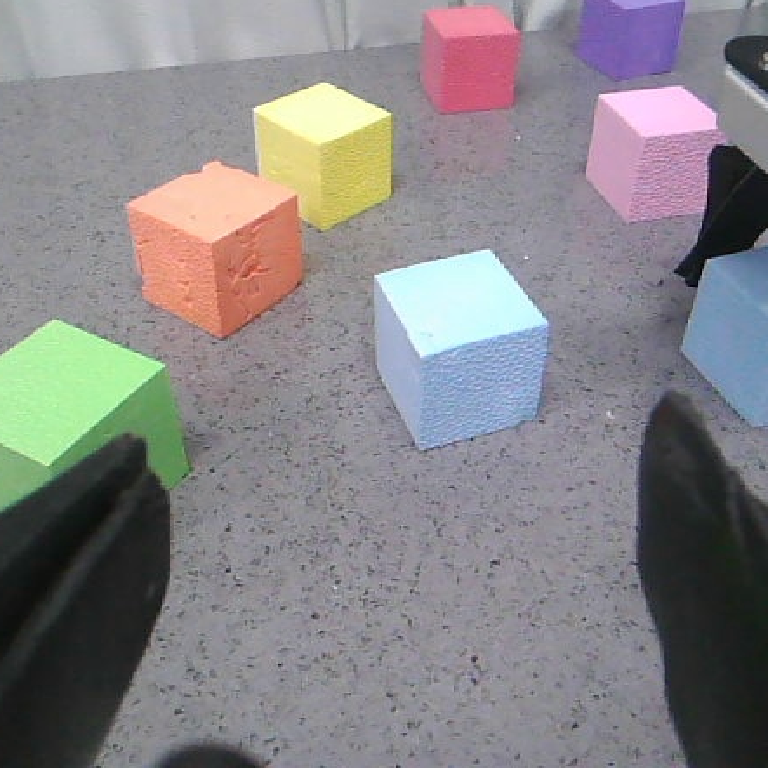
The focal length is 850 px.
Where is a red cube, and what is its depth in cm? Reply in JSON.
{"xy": [473, 46], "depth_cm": 62.8}
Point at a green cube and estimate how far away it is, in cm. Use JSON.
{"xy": [66, 390], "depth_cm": 32.1}
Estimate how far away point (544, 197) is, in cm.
56.3
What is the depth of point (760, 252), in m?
0.409
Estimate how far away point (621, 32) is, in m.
0.692
